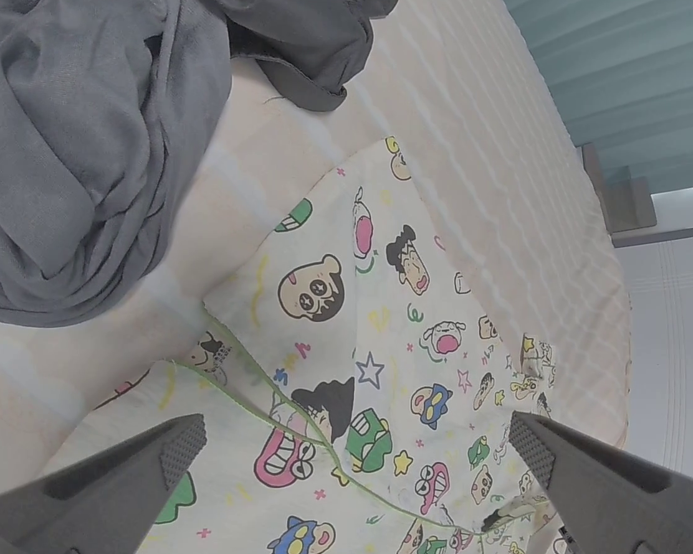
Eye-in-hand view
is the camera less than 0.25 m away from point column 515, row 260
no
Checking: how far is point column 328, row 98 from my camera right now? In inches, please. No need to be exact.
The depth is 8 in.
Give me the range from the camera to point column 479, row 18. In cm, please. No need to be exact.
About 53 cm from the camera.
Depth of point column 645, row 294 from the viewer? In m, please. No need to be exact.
Somewhere near 1.00 m.
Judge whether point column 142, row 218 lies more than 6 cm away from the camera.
yes
